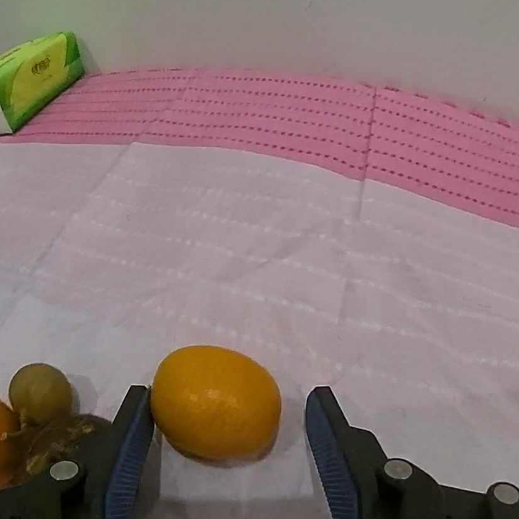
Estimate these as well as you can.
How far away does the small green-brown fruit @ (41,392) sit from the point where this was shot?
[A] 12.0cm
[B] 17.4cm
A
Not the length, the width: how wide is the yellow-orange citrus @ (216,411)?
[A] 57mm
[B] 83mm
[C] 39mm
C
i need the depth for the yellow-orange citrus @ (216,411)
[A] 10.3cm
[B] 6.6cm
A
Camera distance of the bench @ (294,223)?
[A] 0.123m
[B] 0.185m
B
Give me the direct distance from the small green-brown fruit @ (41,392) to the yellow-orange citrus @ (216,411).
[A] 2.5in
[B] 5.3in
A
